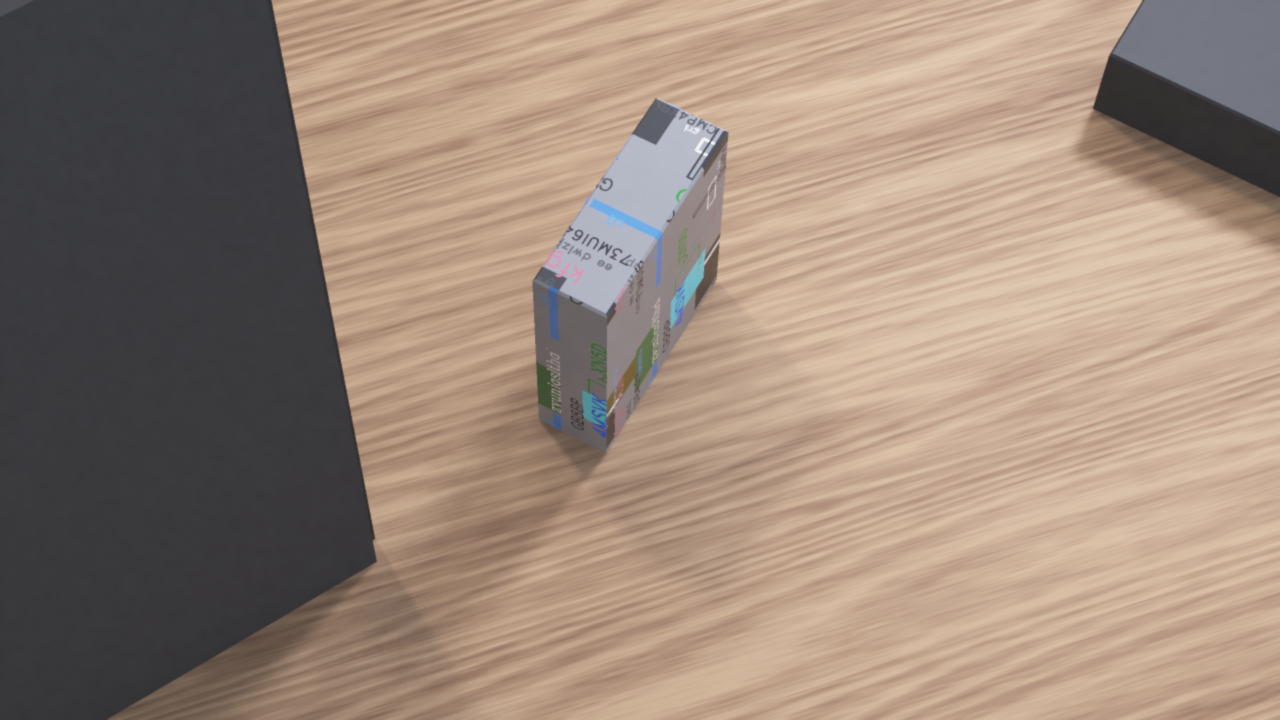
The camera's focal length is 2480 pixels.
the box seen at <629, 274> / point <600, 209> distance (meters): 0.023
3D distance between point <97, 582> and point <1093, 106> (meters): 0.377
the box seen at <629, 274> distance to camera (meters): 0.710
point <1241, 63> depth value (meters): 0.815
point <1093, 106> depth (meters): 0.843
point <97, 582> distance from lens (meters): 0.666
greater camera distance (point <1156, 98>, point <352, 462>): point <1156, 98>
